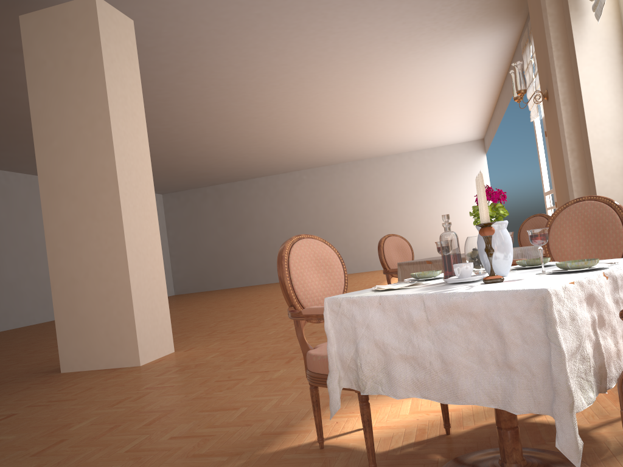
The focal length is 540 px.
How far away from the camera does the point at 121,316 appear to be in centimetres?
517

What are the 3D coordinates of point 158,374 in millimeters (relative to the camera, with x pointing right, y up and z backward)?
(-1297, -1138, -4572)

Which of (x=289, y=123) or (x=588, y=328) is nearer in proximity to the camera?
(x=588, y=328)

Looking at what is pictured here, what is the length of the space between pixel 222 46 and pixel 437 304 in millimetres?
7180

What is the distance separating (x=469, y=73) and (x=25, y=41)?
320 inches

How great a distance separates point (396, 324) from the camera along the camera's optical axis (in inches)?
63.5

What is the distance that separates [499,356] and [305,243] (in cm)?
124

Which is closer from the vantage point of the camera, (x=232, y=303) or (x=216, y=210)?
(x=232, y=303)

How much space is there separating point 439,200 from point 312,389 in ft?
56.1

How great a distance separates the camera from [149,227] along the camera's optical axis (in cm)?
561

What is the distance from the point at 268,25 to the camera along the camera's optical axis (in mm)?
7311

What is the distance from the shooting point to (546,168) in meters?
7.87

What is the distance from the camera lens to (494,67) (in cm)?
1051

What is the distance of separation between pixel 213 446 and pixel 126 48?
14.9 ft

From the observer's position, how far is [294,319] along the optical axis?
221cm

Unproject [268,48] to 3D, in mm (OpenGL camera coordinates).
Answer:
(-646, 2881, -8128)

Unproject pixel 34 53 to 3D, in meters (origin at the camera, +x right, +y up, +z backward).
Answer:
(-2.78, 1.87, -5.40)

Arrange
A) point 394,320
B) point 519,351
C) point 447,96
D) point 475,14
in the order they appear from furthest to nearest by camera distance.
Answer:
point 447,96 → point 475,14 → point 394,320 → point 519,351

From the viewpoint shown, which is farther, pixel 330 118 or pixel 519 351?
pixel 330 118

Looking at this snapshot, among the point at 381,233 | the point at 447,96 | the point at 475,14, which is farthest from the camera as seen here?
the point at 381,233

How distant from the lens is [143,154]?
5.69 meters

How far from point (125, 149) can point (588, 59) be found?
13.8 feet

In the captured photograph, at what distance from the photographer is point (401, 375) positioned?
1597mm
